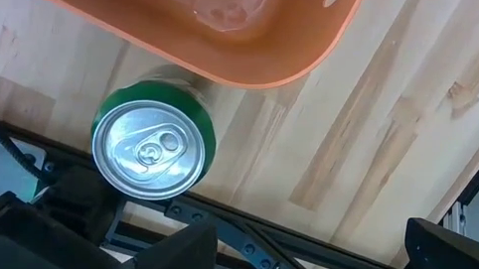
What does the green can measure across? about 63 mm
